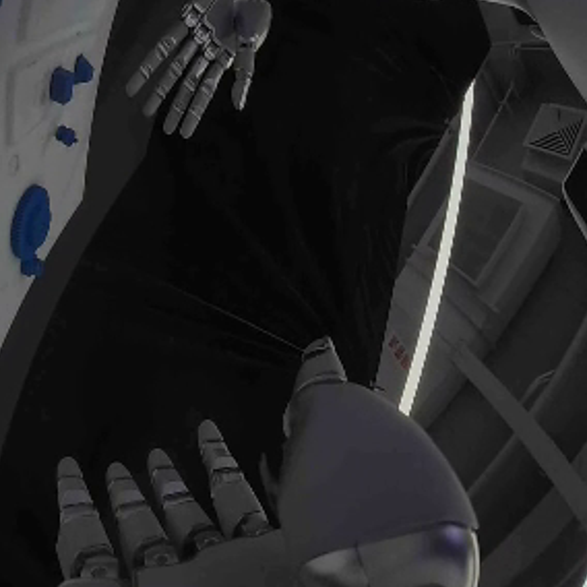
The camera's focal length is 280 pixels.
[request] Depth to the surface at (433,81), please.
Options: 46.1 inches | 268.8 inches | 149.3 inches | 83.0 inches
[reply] 46.1 inches
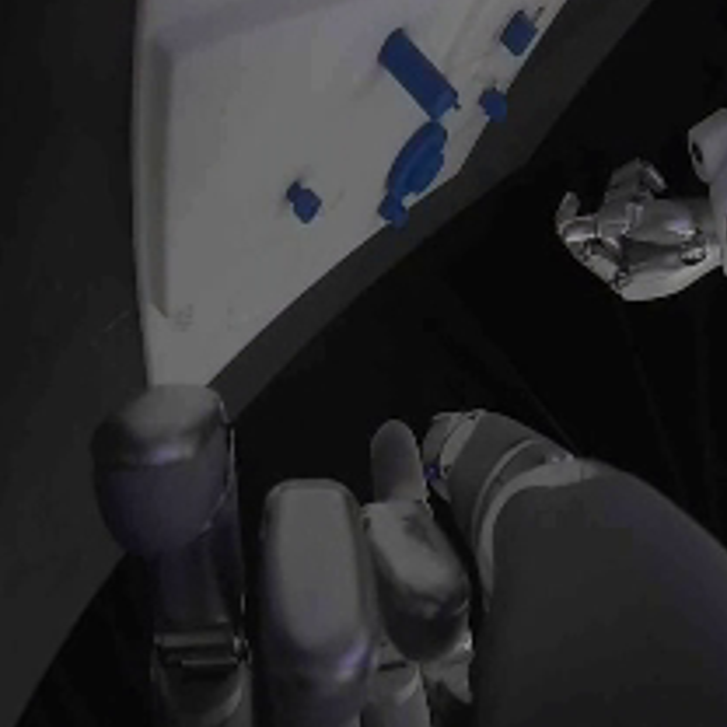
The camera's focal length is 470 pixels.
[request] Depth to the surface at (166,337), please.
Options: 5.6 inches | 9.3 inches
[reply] 9.3 inches
